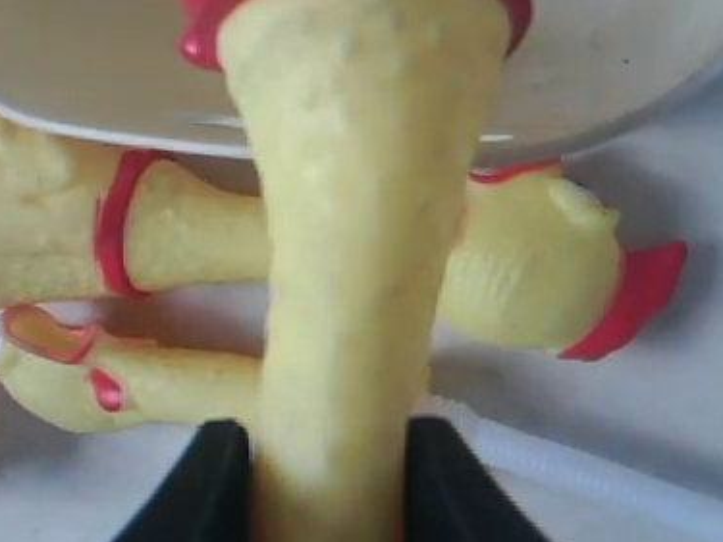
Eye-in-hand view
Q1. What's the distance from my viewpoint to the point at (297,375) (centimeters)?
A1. 9.2

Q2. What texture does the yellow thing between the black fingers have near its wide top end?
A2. small raised bumps

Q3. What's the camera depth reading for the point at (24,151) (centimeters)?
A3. 26.8

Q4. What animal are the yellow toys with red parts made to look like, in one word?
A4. chicken

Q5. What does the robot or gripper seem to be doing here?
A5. moving a rubber chicken

